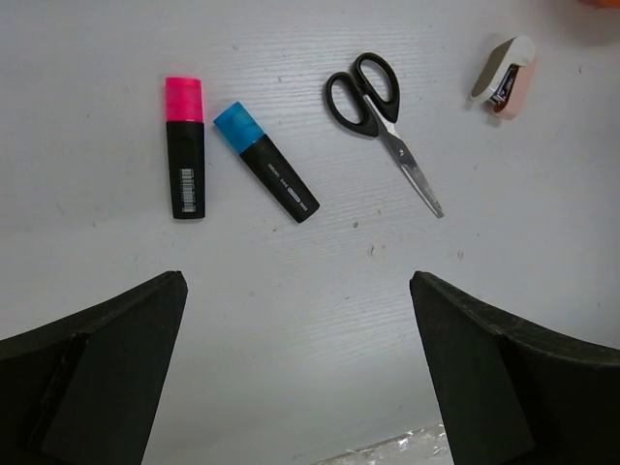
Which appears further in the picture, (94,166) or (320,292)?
(320,292)

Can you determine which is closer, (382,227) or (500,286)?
(382,227)

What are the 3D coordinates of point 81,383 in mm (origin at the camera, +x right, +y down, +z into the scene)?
(-52, 33, 84)

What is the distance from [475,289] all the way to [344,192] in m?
0.16

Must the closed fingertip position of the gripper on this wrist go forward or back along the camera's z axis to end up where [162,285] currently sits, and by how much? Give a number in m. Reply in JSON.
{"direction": "back", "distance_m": 0.021}

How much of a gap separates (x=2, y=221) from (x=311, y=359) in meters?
0.26

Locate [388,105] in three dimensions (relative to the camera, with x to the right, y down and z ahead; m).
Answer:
(0.065, -0.113, 0.320)

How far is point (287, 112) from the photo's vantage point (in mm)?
309

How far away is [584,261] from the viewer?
0.39 metres

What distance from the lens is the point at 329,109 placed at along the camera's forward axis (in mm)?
315

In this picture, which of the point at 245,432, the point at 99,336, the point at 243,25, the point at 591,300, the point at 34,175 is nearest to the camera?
the point at 99,336

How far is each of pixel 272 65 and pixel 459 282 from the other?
25.5 centimetres

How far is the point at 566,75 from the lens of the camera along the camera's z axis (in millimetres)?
366

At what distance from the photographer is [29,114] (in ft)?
0.88

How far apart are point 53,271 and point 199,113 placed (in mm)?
160

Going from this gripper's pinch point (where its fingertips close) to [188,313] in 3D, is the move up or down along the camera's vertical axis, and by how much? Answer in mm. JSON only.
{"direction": "down", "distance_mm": 44}

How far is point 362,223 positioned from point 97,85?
23.2 centimetres

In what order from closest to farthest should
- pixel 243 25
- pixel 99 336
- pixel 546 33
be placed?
pixel 99 336, pixel 243 25, pixel 546 33

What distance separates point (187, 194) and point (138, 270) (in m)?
0.07

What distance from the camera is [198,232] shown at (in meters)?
0.30

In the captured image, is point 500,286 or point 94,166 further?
point 500,286

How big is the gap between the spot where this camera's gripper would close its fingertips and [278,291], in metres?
0.17

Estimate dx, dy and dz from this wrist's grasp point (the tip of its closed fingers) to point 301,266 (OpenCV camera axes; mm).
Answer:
(-3, 8, 172)

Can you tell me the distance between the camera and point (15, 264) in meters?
0.27

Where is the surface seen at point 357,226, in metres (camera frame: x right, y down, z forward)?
(0.039, -0.010, 0.330)

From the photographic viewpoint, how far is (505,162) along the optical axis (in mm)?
358

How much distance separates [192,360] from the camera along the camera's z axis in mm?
307
